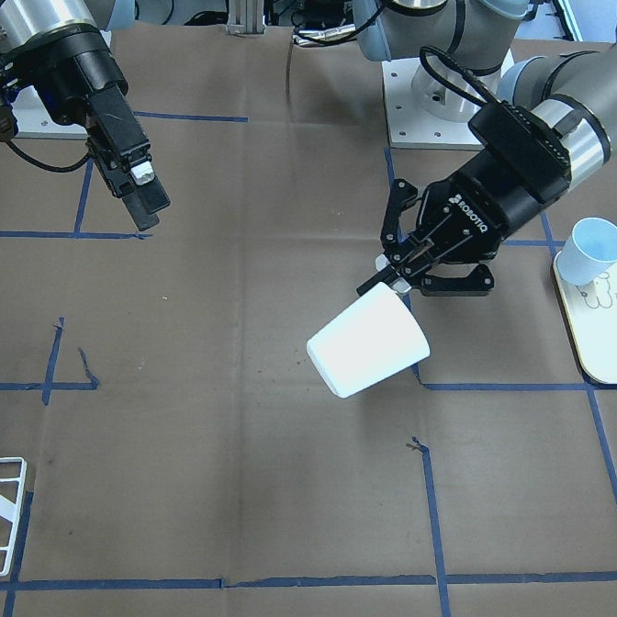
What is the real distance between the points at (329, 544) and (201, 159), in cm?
61.7
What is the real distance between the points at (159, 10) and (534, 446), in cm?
203.2
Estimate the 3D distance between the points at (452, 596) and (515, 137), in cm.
53.8
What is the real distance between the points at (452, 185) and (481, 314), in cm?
42.4
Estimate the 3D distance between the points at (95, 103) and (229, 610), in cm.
55.5
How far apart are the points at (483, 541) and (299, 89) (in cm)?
77.9
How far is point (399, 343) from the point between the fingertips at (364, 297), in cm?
5.4
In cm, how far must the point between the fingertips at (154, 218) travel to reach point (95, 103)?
11.7
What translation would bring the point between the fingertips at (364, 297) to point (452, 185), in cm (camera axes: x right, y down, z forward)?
7.4, -9.6, -0.7
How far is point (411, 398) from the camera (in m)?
0.858
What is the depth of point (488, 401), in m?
0.862
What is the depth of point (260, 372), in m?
0.863
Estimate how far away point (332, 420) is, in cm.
83.7
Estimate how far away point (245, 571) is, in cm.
74.0
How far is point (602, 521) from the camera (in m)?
0.787
